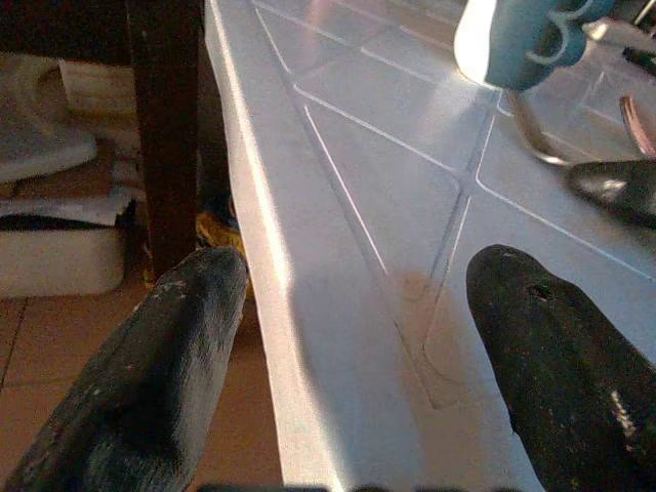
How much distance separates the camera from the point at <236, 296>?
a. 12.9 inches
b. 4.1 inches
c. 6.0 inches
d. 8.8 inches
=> b
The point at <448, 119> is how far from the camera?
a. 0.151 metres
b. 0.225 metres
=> b
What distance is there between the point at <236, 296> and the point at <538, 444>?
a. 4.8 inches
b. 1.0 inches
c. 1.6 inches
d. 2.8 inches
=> d
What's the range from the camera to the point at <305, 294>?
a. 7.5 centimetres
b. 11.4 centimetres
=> b
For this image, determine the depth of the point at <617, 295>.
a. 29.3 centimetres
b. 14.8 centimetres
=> b
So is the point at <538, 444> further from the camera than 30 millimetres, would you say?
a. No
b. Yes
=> b
